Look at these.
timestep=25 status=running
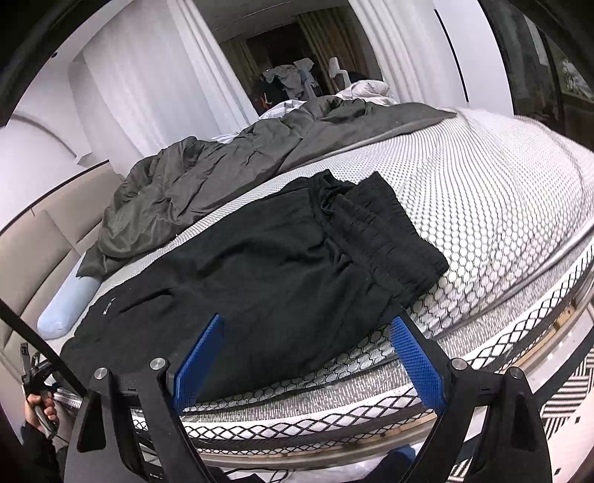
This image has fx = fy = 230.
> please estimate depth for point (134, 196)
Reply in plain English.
81.4 centimetres.
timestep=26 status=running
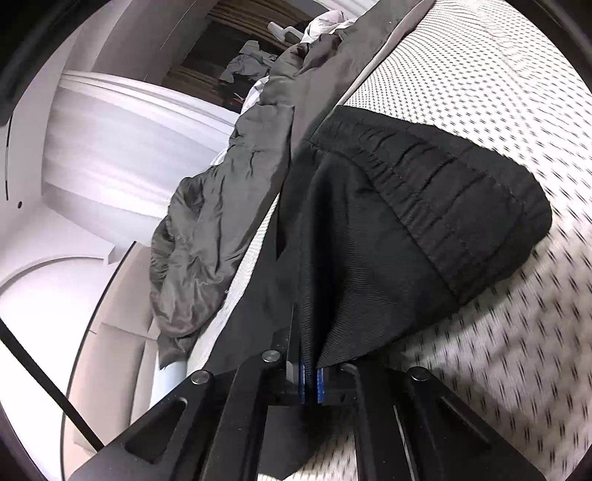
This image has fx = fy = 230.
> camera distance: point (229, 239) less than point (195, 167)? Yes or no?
yes
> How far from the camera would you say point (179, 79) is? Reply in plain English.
Estimated at 263.3 centimetres.
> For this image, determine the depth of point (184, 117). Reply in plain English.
I'd estimate 132.9 centimetres.
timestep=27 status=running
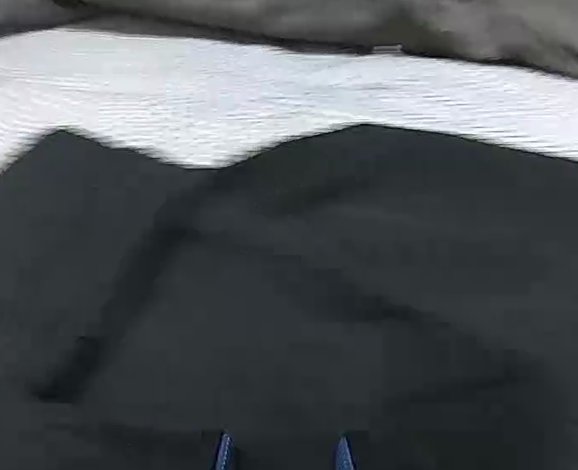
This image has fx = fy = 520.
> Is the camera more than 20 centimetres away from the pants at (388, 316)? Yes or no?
no
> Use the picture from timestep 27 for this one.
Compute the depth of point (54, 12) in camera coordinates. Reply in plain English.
The camera is 55.7 centimetres from point (54, 12).
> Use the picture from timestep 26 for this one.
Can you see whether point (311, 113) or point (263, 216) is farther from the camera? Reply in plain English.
Looks like point (263, 216).
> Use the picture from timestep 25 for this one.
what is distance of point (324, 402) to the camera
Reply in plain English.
16.4 centimetres or so.
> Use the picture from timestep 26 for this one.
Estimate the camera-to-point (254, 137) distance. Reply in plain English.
59.0 centimetres from the camera.
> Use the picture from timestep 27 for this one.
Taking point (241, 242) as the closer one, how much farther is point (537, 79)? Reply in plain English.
It's 17.6 centimetres farther away.
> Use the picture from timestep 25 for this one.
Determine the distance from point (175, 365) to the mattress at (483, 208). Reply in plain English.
About 28.6 centimetres, straight-line.
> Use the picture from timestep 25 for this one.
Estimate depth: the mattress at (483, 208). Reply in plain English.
Its depth is about 19.0 centimetres.
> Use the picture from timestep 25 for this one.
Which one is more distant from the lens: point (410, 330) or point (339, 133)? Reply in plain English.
Point (339, 133) lies farther out.
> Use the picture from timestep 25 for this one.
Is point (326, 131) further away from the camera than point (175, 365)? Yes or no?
yes
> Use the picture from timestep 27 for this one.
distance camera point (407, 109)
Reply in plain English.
Its depth is about 32.0 centimetres.
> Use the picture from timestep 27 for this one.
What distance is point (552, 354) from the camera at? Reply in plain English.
The depth is 13.3 centimetres.
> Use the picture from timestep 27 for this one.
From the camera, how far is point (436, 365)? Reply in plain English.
That's 13.4 centimetres.
